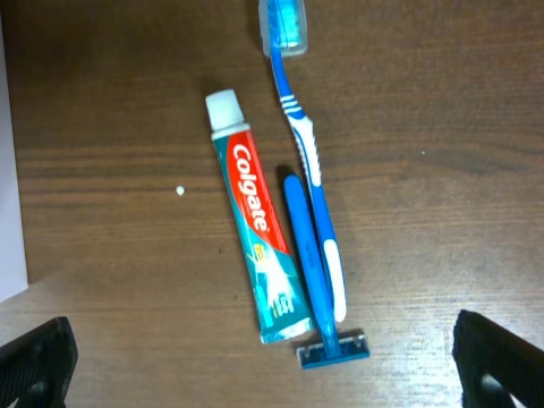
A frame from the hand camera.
With a tolerance of 5 cm, is the gripper pointed at the blue razor near (338, 350)?
no
